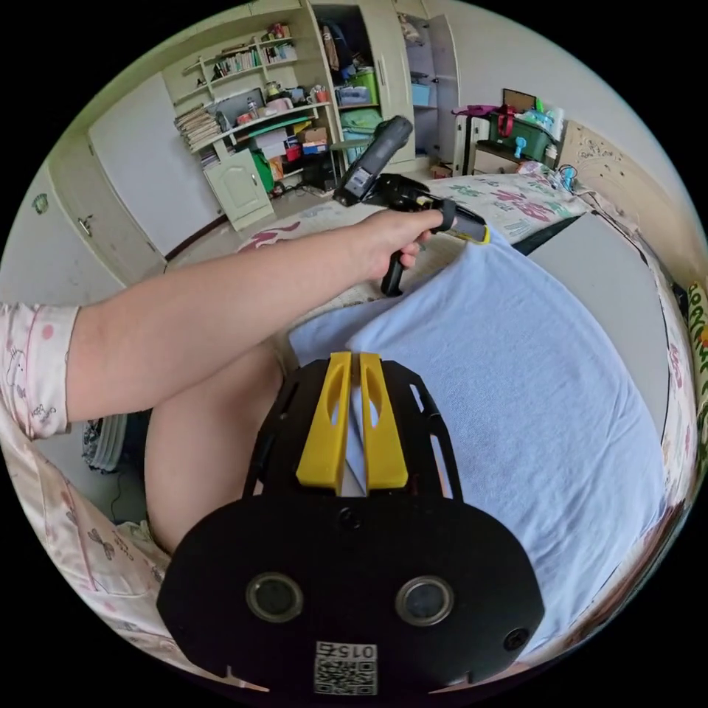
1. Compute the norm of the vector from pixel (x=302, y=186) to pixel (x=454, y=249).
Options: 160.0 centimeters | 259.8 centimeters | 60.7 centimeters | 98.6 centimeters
259.8 centimeters
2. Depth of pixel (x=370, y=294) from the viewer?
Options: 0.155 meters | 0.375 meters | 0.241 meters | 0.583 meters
0.241 meters
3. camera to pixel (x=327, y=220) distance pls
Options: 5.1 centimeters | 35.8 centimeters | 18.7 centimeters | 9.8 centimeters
35.8 centimeters
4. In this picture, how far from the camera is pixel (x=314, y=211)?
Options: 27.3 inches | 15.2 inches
15.2 inches
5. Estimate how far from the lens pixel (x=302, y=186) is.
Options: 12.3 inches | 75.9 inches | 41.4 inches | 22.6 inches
75.9 inches
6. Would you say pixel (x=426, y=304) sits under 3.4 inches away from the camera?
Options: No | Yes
No
